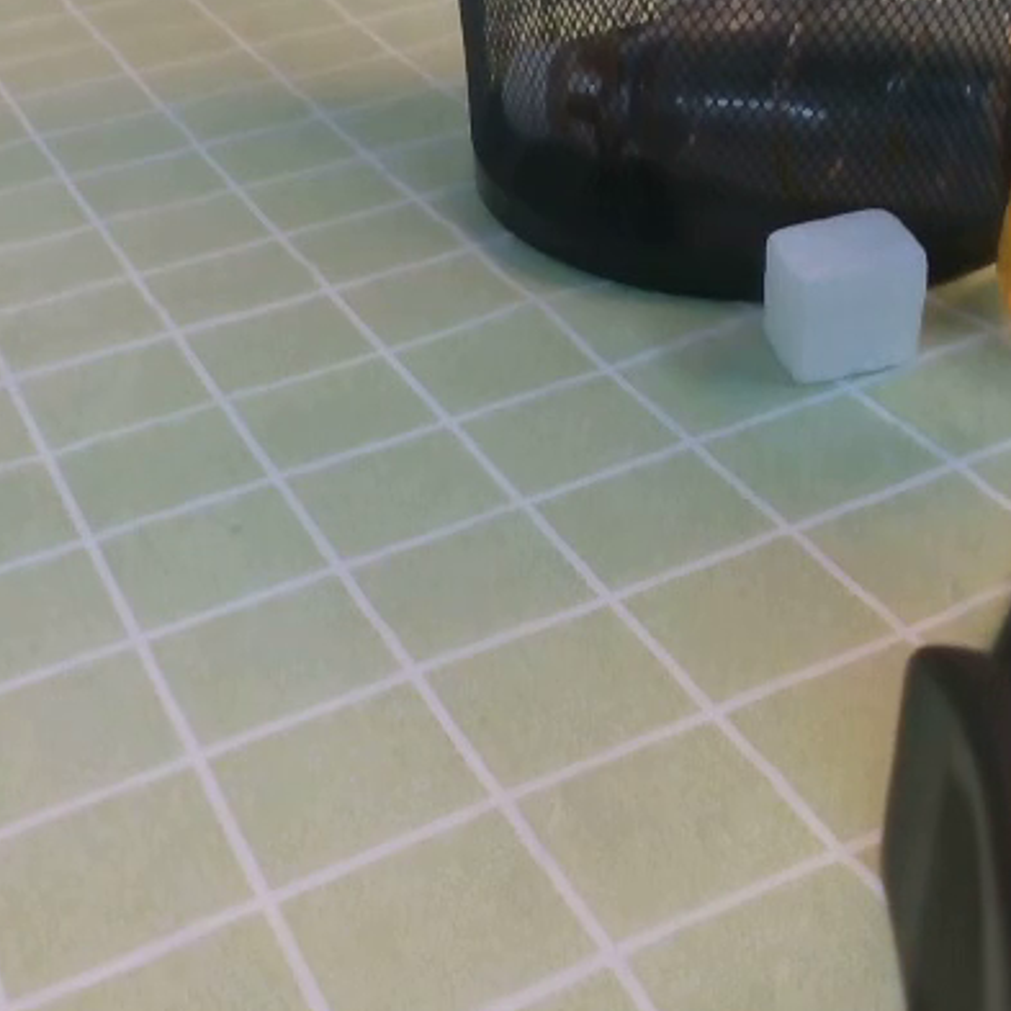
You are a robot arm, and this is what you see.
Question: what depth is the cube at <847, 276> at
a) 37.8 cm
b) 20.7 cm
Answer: a

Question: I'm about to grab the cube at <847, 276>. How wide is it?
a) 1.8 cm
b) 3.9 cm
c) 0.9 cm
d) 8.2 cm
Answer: b

